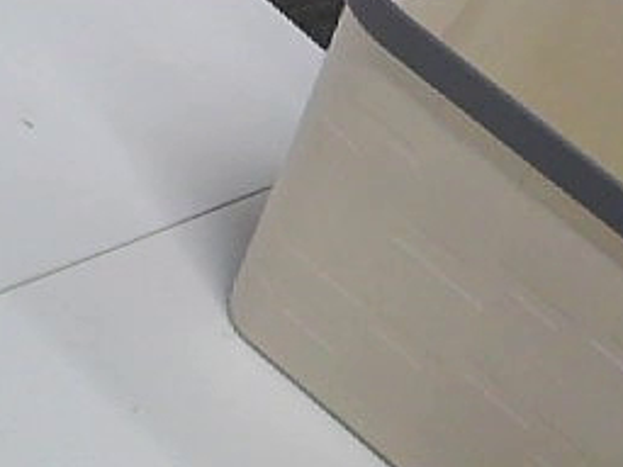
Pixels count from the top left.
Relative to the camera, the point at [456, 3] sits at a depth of 25.9 in.
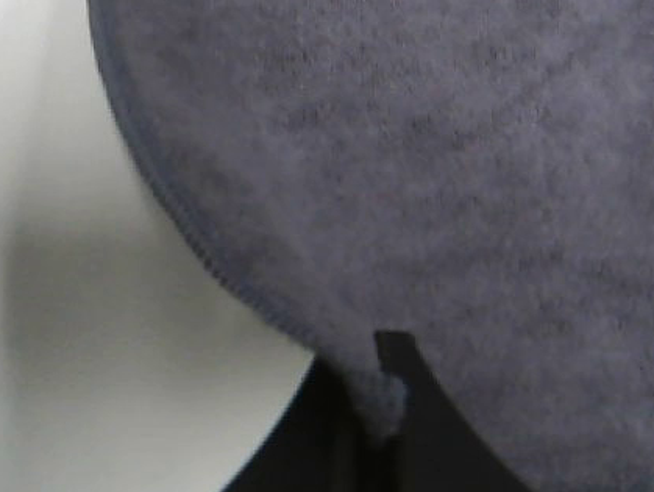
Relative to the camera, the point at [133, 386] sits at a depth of 6.2 in.
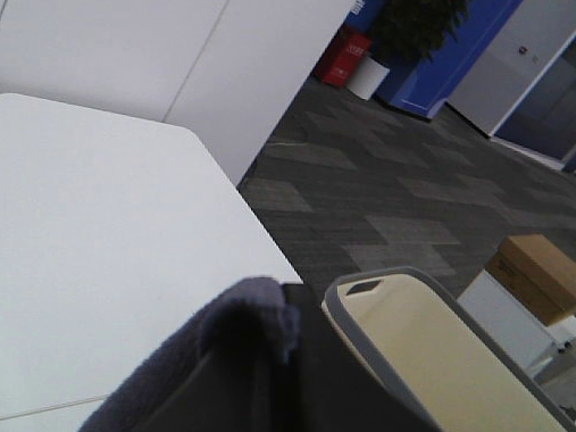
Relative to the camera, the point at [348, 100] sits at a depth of 203.7 in.
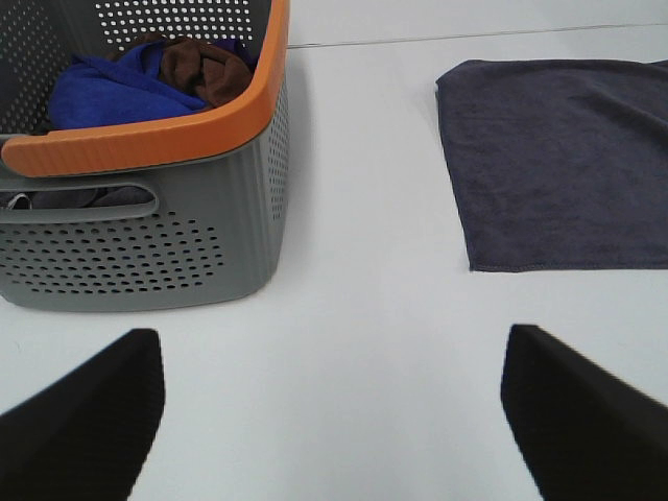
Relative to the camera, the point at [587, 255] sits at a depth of 18.0 in.
